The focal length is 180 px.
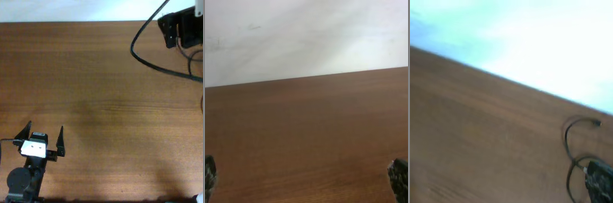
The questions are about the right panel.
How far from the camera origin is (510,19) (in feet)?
1.494

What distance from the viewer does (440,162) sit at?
1.665 feet

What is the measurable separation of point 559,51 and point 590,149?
304 mm

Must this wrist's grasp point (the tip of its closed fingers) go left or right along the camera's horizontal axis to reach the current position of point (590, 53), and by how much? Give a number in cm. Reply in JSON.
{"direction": "right", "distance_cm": 19.8}

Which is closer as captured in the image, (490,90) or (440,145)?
(440,145)

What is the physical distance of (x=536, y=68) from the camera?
56.8 cm

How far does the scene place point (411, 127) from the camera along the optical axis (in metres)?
0.550

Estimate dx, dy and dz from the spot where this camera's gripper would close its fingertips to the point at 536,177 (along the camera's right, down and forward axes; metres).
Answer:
(0.076, 0.177, 0.417)

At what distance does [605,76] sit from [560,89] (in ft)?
0.475

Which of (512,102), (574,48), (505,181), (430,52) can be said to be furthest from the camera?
(430,52)

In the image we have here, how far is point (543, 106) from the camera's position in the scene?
2.038 feet

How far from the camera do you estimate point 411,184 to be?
1.555 feet

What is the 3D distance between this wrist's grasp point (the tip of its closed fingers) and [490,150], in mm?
460

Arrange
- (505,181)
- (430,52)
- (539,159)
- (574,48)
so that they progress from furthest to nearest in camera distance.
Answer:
(430,52) > (539,159) > (505,181) > (574,48)

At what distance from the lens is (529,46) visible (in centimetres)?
50.8

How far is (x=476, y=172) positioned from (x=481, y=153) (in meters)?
0.054

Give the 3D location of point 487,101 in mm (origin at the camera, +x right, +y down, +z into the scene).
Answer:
(-82, -1, 616)

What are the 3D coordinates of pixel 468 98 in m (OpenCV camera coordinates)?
(-0.145, -0.010, 0.615)

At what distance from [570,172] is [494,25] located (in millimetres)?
456

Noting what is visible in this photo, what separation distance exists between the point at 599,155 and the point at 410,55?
74.7cm

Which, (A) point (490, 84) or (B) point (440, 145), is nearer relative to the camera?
(B) point (440, 145)

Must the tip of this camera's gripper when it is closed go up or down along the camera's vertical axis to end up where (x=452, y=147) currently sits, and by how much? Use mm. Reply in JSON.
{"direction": "down", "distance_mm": 102}

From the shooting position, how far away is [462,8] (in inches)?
18.66

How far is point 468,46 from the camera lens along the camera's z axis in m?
0.592

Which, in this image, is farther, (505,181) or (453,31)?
(453,31)

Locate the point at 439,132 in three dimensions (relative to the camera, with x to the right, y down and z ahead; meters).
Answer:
(-0.222, 0.095, 0.550)

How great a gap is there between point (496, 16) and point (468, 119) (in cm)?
31.3
